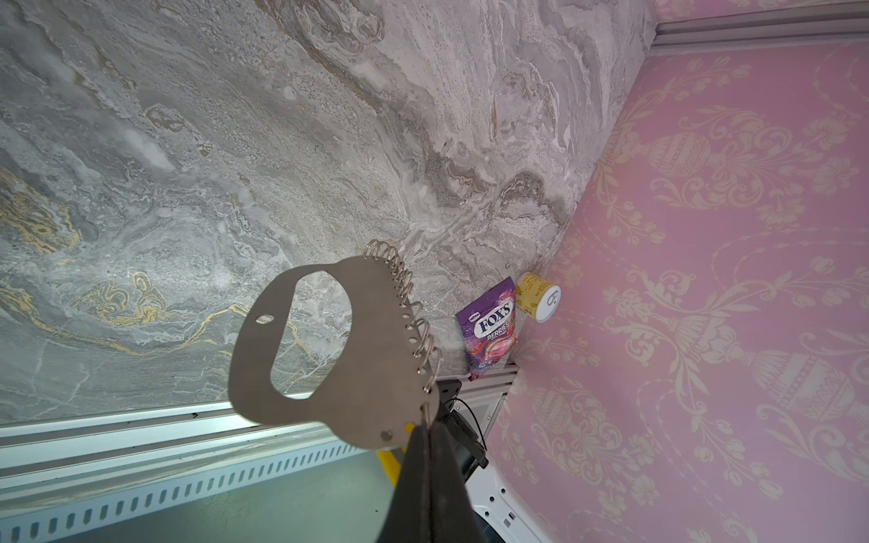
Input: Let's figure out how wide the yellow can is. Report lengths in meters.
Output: Just about 0.091 m.
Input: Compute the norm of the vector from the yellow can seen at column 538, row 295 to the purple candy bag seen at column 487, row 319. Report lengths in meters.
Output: About 0.107 m.
